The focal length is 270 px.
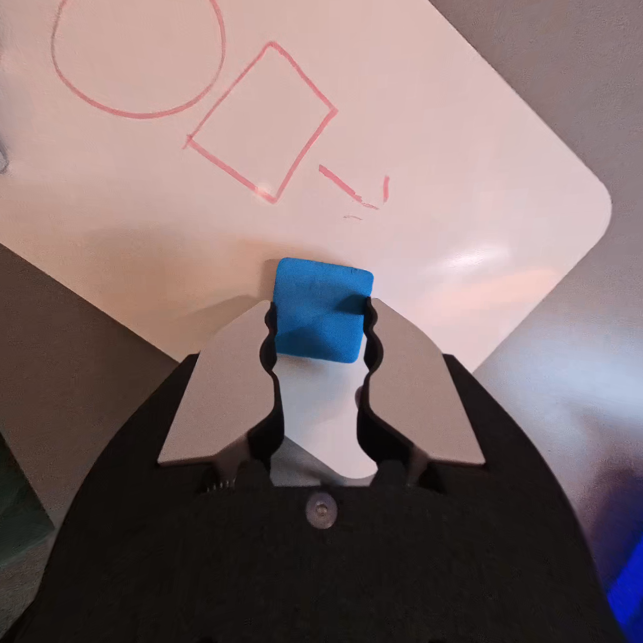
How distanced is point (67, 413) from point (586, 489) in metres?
0.337

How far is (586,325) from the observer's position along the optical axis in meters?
0.156

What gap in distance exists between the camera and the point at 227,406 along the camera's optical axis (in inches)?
2.93

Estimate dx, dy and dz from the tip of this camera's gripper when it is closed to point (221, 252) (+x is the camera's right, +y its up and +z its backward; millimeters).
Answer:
(-54, 30, -4)

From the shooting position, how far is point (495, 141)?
0.452ft

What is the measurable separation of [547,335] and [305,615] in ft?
0.599

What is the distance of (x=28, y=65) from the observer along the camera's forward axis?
0.429 feet

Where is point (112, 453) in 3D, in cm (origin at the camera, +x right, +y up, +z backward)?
(-4.9, -3.1, -6.3)

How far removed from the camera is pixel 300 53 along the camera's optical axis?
130 millimetres

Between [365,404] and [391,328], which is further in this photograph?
[391,328]

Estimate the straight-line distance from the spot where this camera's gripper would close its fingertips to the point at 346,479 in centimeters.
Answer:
11.7

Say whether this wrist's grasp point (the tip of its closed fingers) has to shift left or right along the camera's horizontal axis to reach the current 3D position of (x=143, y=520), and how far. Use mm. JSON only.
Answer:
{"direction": "left", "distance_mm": 34}

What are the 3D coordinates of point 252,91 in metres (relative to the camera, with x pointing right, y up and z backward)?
(-0.034, 0.114, -0.133)

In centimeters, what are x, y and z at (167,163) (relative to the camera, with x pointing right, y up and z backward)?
(-8.0, 8.2, -14.0)

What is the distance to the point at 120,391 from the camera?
0.164m

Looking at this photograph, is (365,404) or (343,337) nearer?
(365,404)

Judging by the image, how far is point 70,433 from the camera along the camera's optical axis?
6.70 inches

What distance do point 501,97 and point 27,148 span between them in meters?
0.241

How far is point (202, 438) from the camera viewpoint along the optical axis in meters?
0.066

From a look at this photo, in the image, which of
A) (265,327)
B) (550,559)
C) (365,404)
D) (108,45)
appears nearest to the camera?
(550,559)

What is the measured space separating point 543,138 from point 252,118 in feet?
0.487

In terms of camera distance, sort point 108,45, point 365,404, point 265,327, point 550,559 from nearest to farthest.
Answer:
point 550,559
point 365,404
point 265,327
point 108,45

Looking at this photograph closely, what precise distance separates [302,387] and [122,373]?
4.29 inches

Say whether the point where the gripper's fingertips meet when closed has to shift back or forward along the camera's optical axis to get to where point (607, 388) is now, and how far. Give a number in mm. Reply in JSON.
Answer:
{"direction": "forward", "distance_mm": 20}

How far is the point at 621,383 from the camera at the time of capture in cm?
16.4

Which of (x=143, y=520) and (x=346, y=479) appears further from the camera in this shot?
(x=346, y=479)

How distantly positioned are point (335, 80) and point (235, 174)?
0.218 feet
